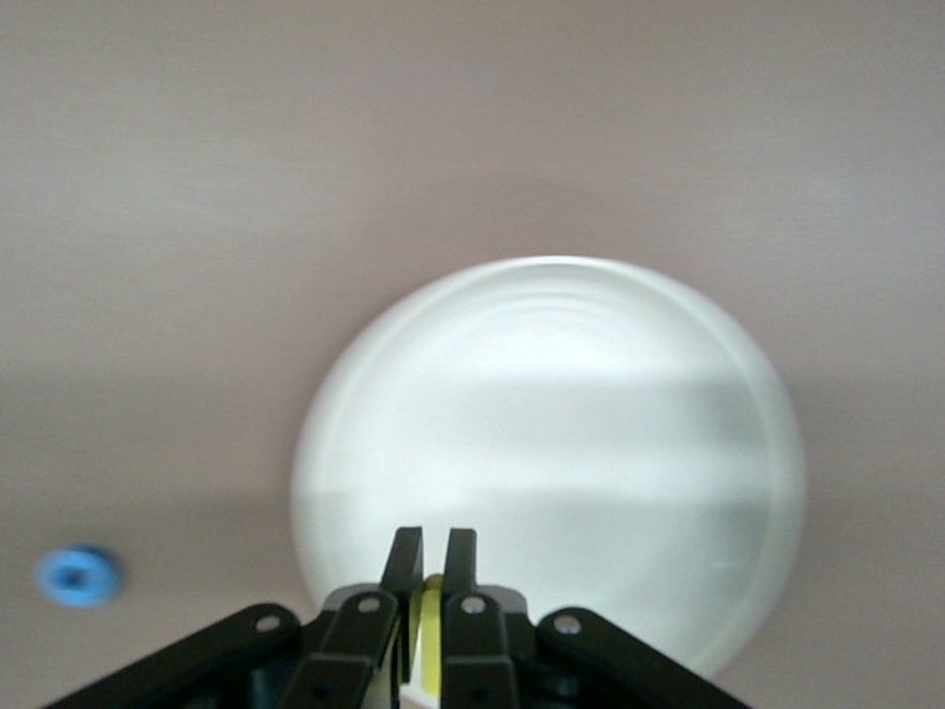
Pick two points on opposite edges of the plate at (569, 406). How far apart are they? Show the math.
Physical size ≈ 22.4 cm
Opposite edges: (314, 402), (804, 495)
Size in pixels = √((804 − 314)² + (495 − 402)²) = 499 px
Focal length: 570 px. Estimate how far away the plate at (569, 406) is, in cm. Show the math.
Distance = focal length × physical size / size in pixels = 570 × 22.4 / 499 = 25.6 cm
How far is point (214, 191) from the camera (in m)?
0.23
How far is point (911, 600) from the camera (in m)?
0.27
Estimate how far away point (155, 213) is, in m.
0.23
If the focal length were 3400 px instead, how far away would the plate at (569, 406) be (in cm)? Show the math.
Distance = focal length × physical size / size in pixels = 3400 × 22.4 / 499 = 152.6 cm
